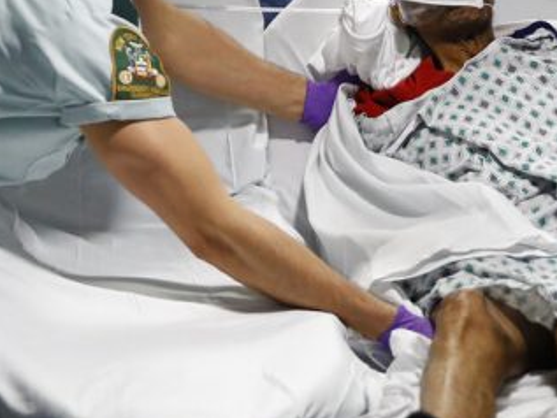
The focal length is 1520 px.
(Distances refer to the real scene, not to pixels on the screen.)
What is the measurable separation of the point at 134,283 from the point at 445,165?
57cm

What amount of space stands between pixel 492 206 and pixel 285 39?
64cm

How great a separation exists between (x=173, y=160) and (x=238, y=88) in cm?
55

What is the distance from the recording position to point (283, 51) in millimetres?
2875

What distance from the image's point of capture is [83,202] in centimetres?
256

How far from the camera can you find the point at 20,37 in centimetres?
230

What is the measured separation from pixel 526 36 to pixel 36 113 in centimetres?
97

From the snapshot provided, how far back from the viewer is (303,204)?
2741mm

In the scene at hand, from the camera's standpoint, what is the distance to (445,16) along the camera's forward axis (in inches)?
110

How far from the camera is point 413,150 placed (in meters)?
2.66

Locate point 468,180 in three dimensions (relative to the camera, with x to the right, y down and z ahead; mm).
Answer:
(321, -49, 2561)

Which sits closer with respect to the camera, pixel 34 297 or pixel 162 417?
pixel 162 417

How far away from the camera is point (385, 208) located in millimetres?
2555

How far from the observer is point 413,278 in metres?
2.39

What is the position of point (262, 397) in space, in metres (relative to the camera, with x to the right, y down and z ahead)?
(-0.02, 0.24, 1.98)

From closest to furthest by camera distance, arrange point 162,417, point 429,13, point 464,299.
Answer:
point 162,417 < point 464,299 < point 429,13

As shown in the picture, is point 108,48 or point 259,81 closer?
point 108,48

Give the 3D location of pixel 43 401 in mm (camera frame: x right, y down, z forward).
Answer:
(-292, 239, 1916)

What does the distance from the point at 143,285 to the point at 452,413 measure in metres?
0.67

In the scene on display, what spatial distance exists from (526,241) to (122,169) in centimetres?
63

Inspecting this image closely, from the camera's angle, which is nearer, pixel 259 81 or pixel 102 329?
pixel 102 329

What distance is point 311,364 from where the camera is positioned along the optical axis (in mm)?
2072

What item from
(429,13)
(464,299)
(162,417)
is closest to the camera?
(162,417)
